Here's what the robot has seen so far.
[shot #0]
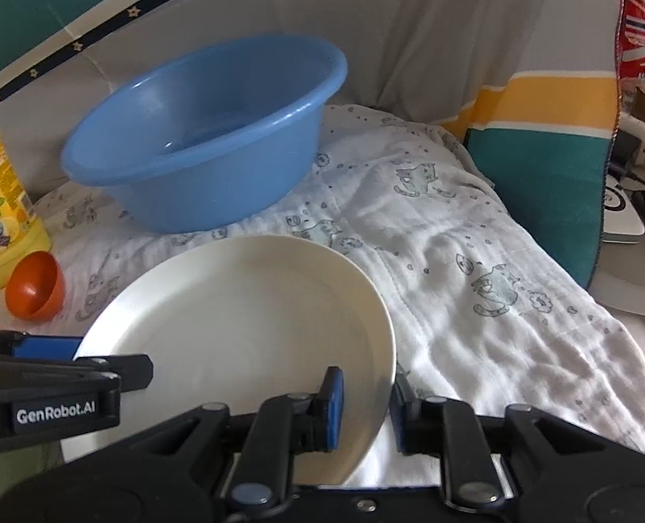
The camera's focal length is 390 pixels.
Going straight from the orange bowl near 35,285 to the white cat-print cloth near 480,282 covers 37cm.
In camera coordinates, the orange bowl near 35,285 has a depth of 28cm.
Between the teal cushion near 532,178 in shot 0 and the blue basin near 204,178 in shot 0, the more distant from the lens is the teal cushion.
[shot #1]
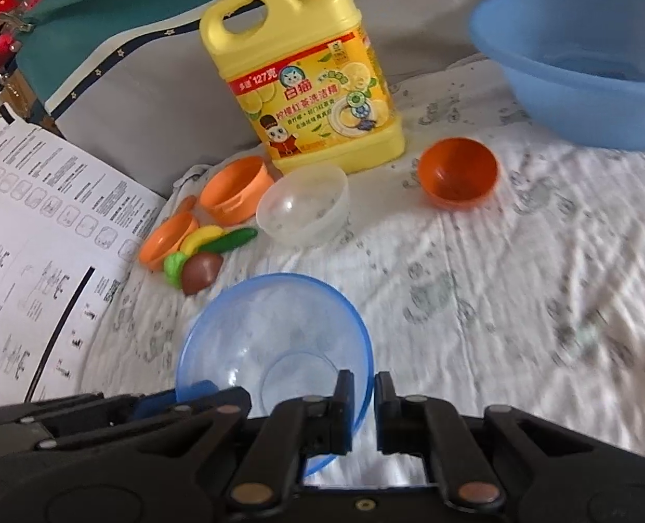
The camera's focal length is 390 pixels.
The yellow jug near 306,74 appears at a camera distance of 33cm.
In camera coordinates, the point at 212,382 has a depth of 17cm.
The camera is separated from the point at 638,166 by 24cm.
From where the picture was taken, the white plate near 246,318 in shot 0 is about 19cm away.
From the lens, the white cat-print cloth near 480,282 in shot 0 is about 22cm away.
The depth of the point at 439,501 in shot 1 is 5cm.
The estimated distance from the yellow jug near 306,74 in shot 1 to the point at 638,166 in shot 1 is 31cm.
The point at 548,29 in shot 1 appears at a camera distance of 35cm.
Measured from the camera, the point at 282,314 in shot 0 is 19cm away.
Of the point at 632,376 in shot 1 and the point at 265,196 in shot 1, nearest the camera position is the point at 632,376 in shot 1.
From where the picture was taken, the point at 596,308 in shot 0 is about 20cm away.
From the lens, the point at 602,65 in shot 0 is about 23cm away.
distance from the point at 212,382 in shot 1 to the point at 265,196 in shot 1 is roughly 23cm
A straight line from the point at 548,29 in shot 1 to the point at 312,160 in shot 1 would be 33cm long.
